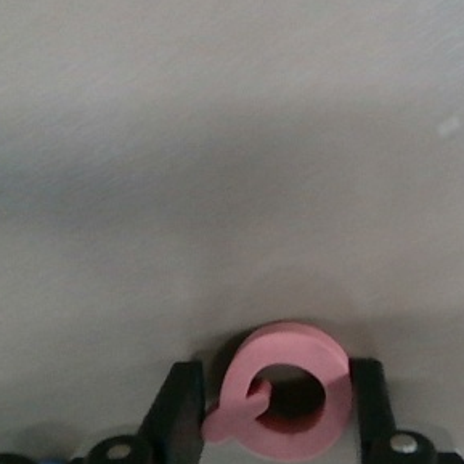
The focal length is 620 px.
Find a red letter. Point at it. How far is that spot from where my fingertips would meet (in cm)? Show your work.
Where the fingertips would meet: at (277, 392), depth ≈ 16.4 cm
Red letter: at (291, 345), depth ≈ 14.3 cm
Ahead = object depth − fingertip depth = 14.3 − 16.4 = -2.1 cm
Right of the fingertips ≈ 0.5 cm
Down from the fingertips ≈ -1.8 cm
Distance = √(ahead² + right² + down²) = √((-2.1)² + 0.5² + (-1.8)²) = 2.8 cm
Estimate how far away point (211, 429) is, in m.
0.146
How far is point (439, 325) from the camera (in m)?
0.152
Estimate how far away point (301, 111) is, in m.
0.148
